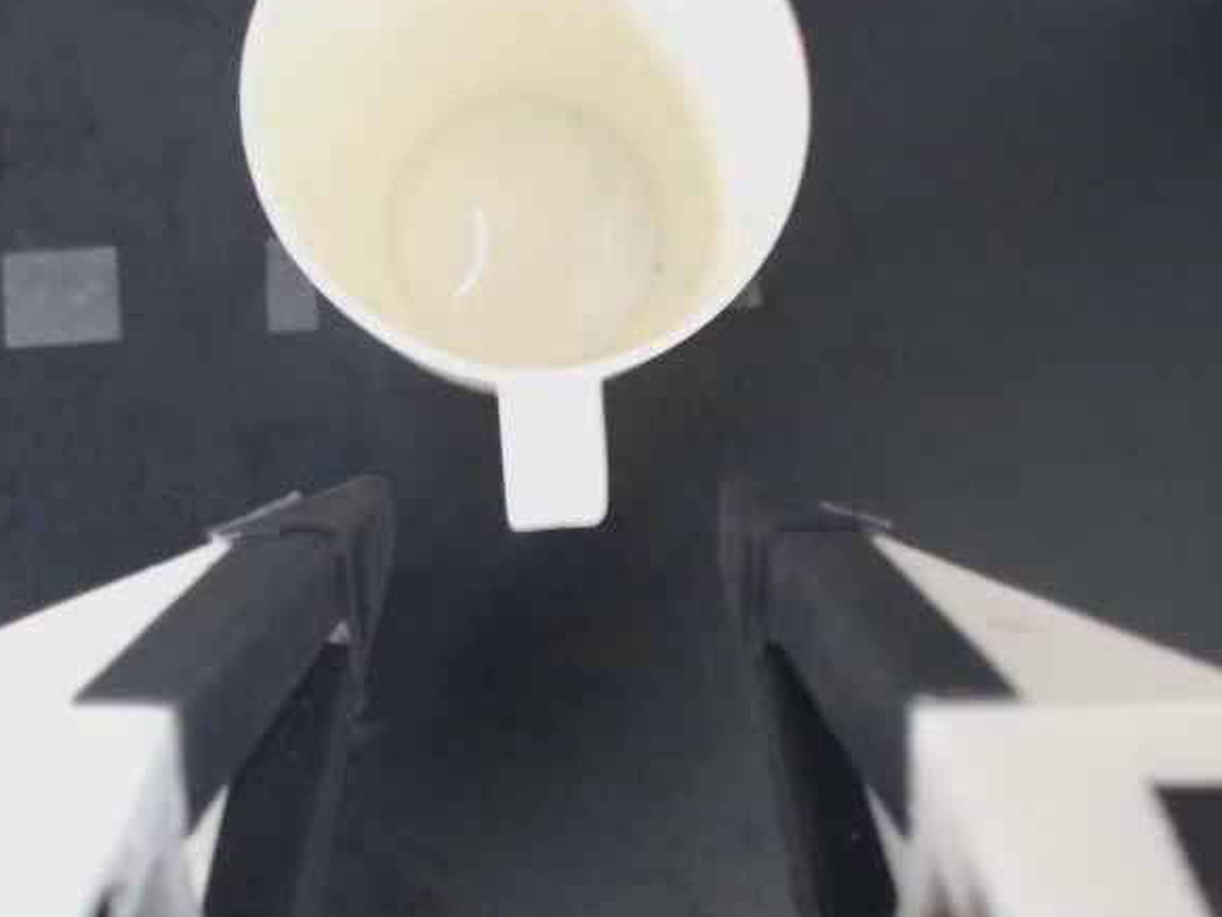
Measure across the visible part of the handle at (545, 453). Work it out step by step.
Real size ~ 1.6 cm
Edge pixels: (501, 456), (606, 449)
Size in the image = sqrt((606 - 501)**2 + (456 - 449)**2) = 105 px
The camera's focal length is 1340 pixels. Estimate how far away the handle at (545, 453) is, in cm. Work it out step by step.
Depth = focal length * real size / size in the image = 1340 * 1.6 / 105 = 20.4 cm
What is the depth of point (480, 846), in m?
0.27
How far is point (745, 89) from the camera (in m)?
0.22
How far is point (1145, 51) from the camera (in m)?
0.28
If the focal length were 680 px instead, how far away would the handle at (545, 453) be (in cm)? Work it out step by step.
Depth = focal length * real size / size in the image = 680 * 1.6 / 105 = 10.4 cm
